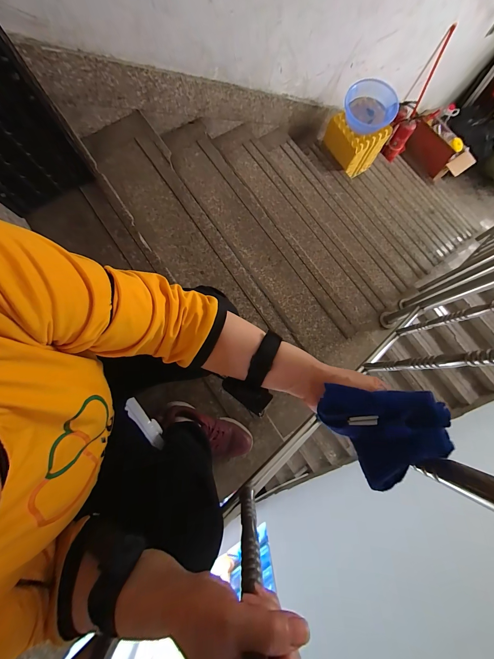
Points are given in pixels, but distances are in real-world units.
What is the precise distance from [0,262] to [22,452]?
160mm

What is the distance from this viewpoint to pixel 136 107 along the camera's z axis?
1202 millimetres

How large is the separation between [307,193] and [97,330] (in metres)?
1.867

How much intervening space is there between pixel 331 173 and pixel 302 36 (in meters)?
0.792

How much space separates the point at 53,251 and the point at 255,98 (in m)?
1.877

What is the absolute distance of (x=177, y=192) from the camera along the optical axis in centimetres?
112.7

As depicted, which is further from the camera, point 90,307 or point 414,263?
point 414,263

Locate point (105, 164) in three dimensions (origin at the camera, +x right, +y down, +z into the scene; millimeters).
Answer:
(-626, -728, 1160)

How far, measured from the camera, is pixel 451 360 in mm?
455

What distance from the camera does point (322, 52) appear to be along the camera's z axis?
63.92 inches

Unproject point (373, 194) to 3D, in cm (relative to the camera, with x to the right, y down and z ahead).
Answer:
(107.0, -114.0, 221.7)

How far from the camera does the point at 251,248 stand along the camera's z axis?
49.53 inches

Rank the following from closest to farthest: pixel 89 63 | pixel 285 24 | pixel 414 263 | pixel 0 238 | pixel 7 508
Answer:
pixel 0 238
pixel 7 508
pixel 89 63
pixel 285 24
pixel 414 263

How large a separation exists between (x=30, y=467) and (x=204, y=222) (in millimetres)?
1028

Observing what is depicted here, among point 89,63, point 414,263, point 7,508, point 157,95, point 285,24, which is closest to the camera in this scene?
point 7,508

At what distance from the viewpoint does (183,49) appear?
1.118 metres

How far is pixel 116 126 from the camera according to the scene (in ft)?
3.923

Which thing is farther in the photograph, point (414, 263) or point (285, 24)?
point (414, 263)

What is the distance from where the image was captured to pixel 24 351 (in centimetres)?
18.8

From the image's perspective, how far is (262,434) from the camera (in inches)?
30.42

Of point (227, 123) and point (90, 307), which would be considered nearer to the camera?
point (90, 307)

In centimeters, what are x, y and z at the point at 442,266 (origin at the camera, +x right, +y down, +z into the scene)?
(156.5, -50.4, 209.9)

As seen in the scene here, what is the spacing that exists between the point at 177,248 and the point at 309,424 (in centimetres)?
82.8
